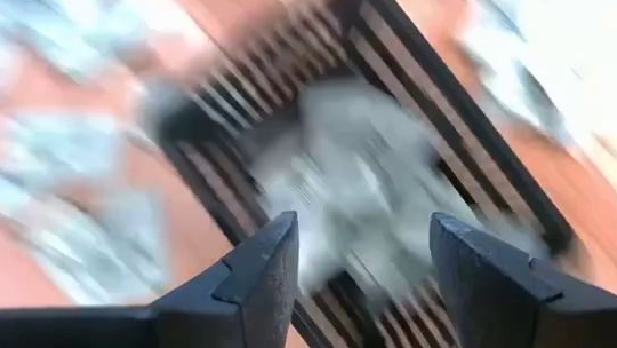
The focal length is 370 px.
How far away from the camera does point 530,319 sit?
0.059m

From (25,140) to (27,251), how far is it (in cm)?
6.0

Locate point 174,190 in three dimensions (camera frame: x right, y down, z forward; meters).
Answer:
(-0.073, 0.009, 0.207)

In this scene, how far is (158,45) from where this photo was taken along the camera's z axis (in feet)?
0.687

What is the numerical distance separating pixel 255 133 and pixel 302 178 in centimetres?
3.5

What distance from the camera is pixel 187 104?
8.18 inches

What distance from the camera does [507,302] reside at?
6.6 cm

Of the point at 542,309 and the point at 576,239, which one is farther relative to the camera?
the point at 576,239

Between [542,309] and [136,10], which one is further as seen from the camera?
[136,10]

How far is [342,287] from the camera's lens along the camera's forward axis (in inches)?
7.94

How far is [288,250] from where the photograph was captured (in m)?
0.090

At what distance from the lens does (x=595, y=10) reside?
19.8 centimetres

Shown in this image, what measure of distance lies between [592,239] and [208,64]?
0.234 m

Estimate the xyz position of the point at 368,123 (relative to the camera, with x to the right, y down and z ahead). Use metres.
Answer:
(0.033, -0.028, 0.200)

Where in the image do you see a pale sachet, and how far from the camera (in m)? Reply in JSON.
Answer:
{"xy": [357, 203], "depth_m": 0.202}

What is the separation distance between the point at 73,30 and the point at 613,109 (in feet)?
1.003

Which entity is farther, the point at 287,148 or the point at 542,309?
the point at 287,148

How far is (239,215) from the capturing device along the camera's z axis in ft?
0.674
